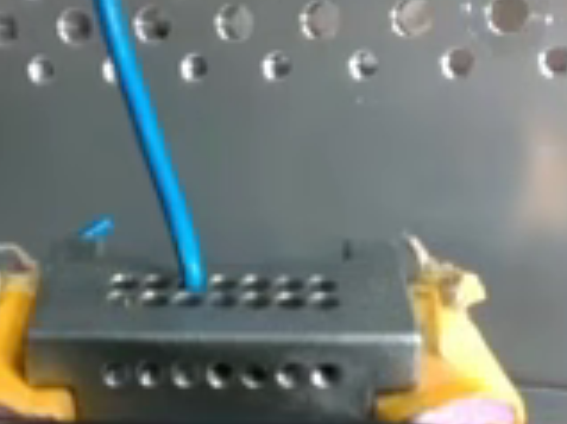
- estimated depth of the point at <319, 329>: 0.115 metres
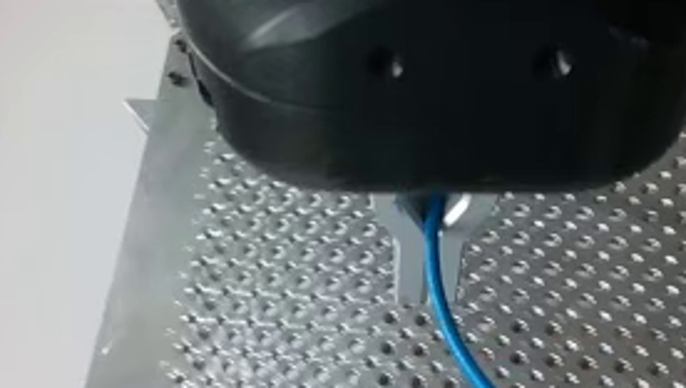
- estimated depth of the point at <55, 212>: 0.553 metres
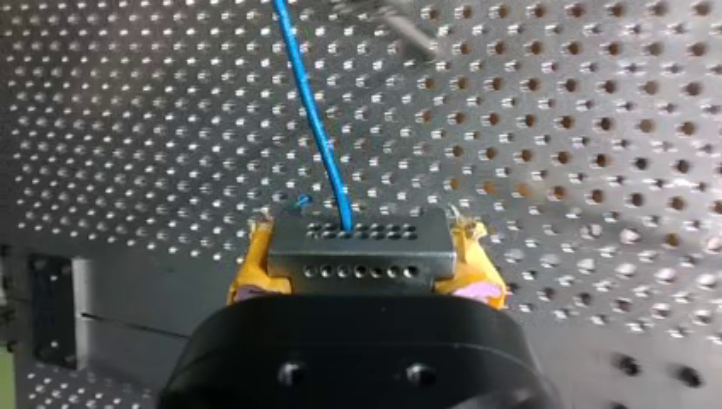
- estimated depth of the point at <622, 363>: 0.293 metres
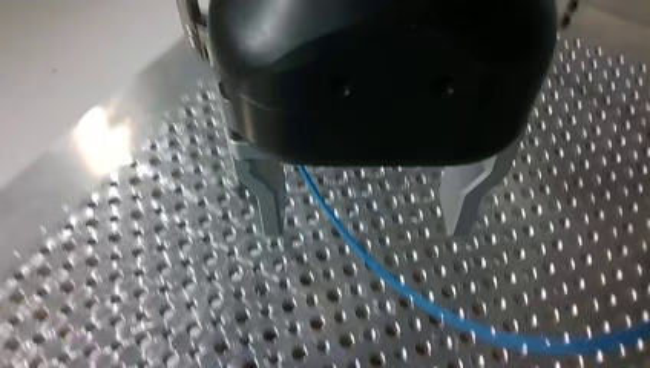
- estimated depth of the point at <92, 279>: 0.286 metres
